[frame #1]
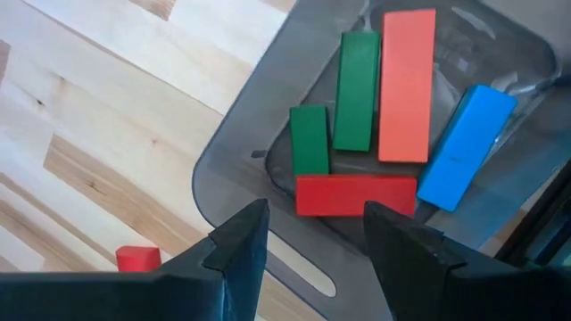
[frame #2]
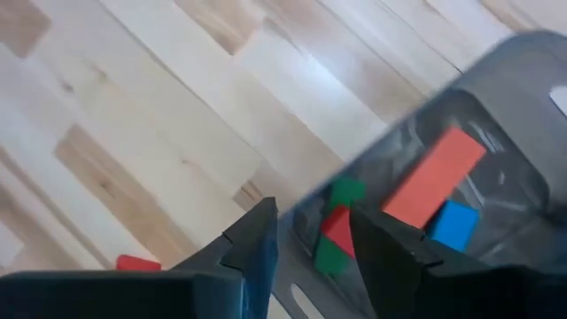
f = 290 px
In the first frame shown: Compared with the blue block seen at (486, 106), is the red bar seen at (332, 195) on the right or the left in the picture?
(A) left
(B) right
A

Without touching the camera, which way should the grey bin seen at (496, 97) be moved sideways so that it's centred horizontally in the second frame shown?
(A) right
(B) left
B

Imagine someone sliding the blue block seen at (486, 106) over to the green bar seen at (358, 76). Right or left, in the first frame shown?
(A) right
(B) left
B

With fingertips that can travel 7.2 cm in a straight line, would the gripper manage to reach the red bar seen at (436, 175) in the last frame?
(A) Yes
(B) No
B

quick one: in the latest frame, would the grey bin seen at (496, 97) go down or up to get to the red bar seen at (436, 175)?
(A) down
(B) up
A

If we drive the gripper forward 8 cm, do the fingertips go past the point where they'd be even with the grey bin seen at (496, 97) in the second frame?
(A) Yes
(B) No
B

